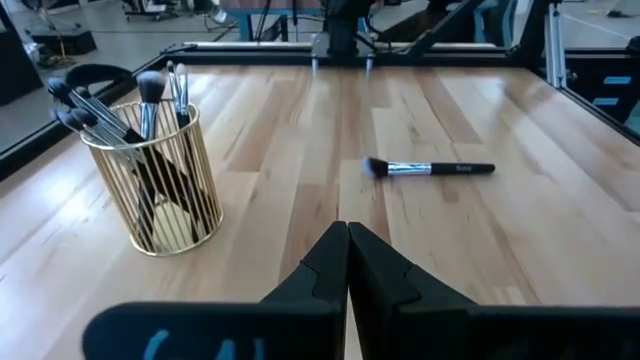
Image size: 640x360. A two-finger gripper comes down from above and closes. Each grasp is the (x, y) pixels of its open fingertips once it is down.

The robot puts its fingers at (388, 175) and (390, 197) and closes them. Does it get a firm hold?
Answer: No

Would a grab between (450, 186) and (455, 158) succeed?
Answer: Yes

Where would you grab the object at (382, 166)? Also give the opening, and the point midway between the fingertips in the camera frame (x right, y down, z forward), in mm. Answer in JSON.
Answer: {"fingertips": [[436, 161], [441, 182]], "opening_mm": 40, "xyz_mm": [124, -13, 344]}

